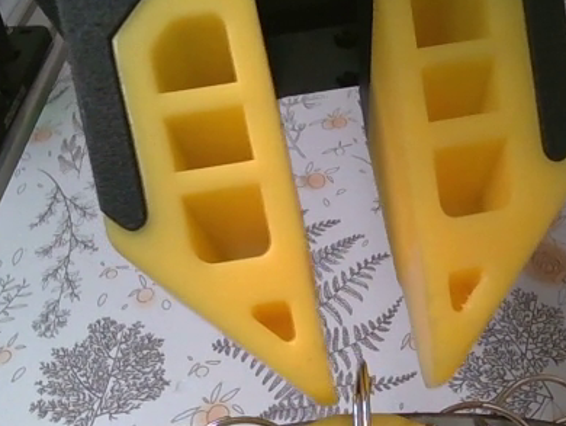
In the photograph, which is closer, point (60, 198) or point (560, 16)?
point (560, 16)

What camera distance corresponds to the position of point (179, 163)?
0.08 meters

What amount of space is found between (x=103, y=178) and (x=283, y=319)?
0.03 m

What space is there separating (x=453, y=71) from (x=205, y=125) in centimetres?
3.6

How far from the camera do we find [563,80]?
0.251 feet

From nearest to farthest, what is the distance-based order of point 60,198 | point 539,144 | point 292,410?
point 539,144 → point 292,410 → point 60,198

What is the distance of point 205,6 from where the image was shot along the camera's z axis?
8.1cm

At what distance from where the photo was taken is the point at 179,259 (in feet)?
0.26

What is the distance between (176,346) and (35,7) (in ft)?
1.26

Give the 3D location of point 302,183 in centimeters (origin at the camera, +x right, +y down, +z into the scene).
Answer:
(1.3, -1.8, 35.5)

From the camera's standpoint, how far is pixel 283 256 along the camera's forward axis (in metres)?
0.08

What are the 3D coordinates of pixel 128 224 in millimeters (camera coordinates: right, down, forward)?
(-20, 2, 79)

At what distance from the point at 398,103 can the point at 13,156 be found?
37.4 centimetres

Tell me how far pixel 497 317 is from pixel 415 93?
23.1 cm

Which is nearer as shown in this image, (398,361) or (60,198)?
(398,361)

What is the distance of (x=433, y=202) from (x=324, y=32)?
0.06 m

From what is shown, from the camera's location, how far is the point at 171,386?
274 mm

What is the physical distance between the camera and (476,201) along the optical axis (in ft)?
0.29

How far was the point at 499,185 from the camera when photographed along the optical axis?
80 mm

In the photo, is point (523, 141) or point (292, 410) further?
point (292, 410)

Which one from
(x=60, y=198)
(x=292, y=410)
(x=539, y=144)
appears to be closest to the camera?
(x=539, y=144)

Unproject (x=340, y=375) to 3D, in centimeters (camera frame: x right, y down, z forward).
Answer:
(2.7, 7.7, 26.7)

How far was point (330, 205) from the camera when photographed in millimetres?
341
